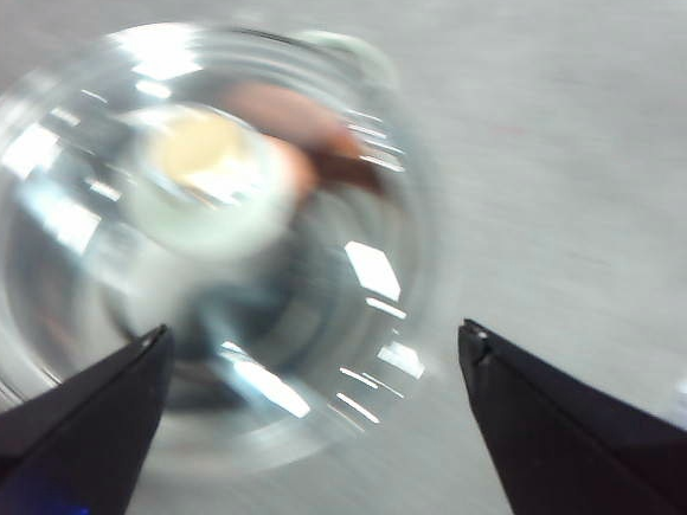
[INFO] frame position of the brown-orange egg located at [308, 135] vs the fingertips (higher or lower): higher
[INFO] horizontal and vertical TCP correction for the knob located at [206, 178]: left by 4.6 centimeters, then up by 1.5 centimeters
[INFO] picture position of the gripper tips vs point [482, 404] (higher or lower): higher
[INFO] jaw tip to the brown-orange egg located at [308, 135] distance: 23.0 centimeters
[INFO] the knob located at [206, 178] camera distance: 22.3 centimeters
